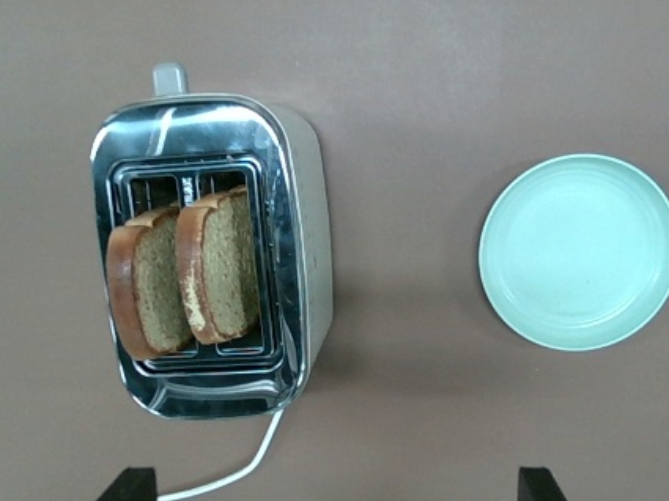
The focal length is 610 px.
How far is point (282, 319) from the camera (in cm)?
46.0
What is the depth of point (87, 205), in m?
0.637
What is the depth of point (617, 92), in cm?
59.1
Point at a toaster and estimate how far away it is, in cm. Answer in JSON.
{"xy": [172, 148], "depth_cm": 43.8}
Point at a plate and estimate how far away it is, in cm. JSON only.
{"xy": [581, 238], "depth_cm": 61.3}
